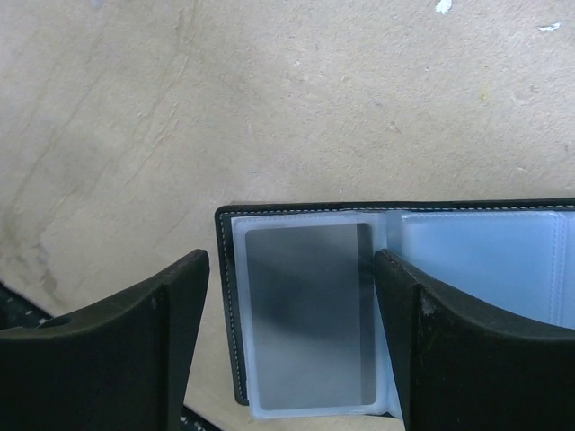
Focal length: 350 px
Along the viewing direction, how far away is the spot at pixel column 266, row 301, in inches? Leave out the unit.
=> 6.5
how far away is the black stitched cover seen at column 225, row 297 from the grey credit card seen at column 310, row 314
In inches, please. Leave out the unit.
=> 1.7
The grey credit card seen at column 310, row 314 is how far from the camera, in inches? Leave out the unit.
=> 6.4
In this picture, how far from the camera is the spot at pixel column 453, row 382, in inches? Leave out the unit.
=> 2.9
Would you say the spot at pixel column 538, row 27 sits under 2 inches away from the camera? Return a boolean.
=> False
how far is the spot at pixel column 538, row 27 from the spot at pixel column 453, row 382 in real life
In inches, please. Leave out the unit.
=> 4.9
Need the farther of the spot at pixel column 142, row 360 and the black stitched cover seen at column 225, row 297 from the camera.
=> black stitched cover seen at column 225, row 297
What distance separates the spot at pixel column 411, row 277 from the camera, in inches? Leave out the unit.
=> 4.3
